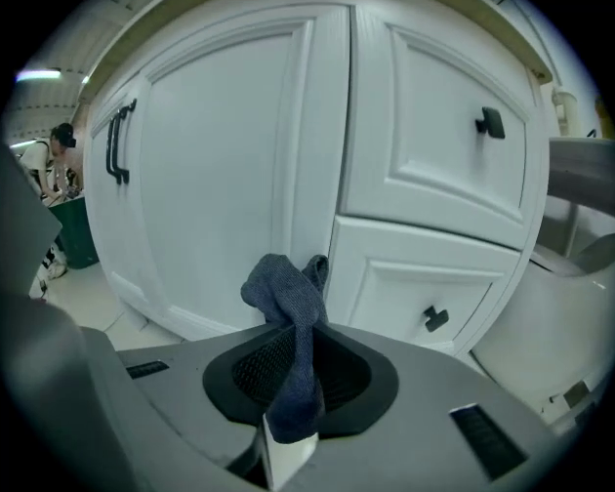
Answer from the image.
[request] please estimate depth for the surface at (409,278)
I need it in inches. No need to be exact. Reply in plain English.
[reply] In camera coordinates, the surface at (409,278) has a depth of 5 in.
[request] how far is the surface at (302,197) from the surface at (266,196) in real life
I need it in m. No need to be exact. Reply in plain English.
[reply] The surface at (266,196) and the surface at (302,197) sit about 0.03 m from each other.
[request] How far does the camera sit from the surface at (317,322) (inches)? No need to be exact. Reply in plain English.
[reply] Along the camera's viewing axis, the surface at (317,322) is 4 in out.
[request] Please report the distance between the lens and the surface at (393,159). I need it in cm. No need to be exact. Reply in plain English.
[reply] From where the picture was taken, the surface at (393,159) is about 9 cm away.
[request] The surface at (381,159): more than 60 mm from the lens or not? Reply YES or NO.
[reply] YES.
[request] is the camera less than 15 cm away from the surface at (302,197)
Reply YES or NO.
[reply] YES.
